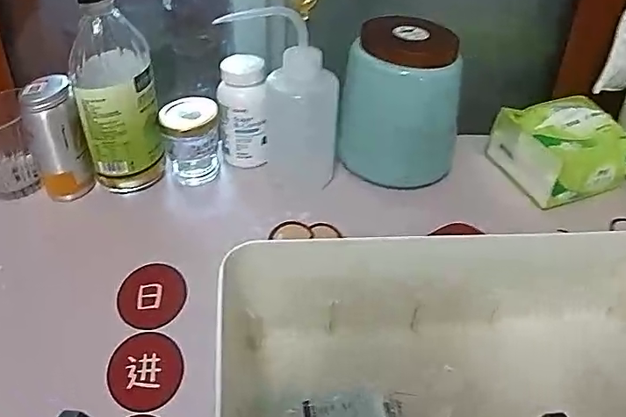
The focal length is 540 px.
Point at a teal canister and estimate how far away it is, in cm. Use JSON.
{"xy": [405, 64], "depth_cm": 41.3}
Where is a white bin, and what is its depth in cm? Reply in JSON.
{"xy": [561, 322], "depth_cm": 39.1}
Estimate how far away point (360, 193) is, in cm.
49.3
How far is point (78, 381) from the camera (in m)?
0.355
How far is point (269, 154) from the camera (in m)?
0.478
